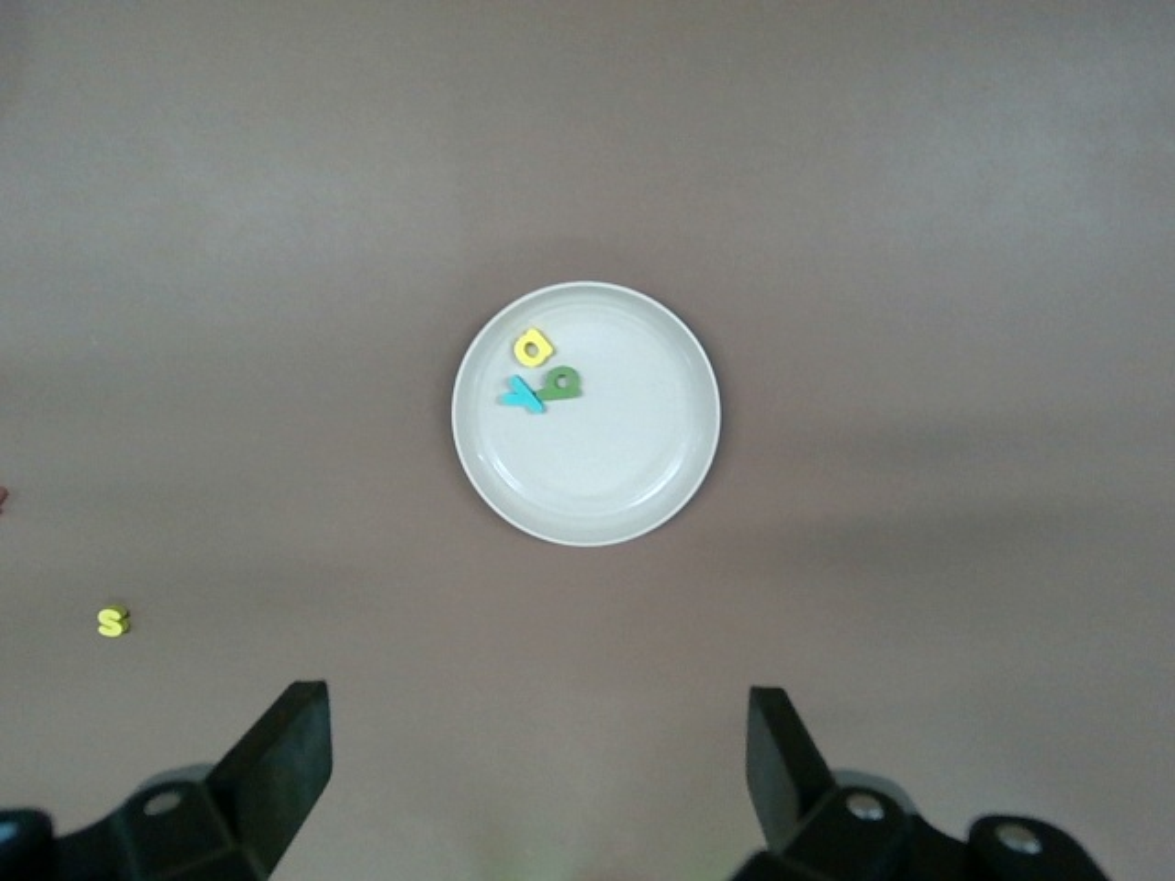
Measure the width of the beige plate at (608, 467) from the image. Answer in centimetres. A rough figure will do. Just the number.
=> 20
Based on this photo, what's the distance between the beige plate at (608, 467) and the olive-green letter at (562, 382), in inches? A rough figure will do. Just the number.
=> 3
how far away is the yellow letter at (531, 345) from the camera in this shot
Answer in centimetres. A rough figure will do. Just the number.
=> 53
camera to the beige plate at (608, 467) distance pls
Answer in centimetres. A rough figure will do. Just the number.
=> 55
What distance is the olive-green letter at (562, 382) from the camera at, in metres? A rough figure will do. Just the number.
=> 0.54
